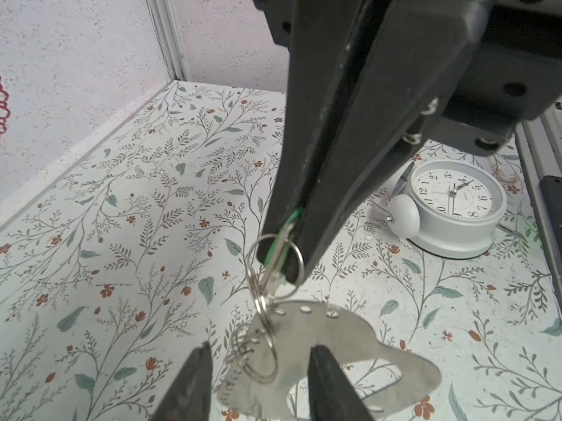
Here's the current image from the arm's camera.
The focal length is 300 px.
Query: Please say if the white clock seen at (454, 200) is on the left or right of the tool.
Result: right
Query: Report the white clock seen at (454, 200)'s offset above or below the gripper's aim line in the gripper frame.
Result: 78 millimeters down
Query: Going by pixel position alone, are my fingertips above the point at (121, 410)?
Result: yes
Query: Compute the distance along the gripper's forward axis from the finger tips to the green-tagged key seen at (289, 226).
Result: 13 millimeters
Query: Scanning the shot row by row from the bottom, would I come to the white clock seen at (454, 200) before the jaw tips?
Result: no
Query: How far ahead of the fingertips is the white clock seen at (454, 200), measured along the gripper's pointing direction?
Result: 245 millimeters
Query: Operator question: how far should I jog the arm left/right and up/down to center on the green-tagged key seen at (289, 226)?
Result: 10 millimeters right / 40 millimeters up
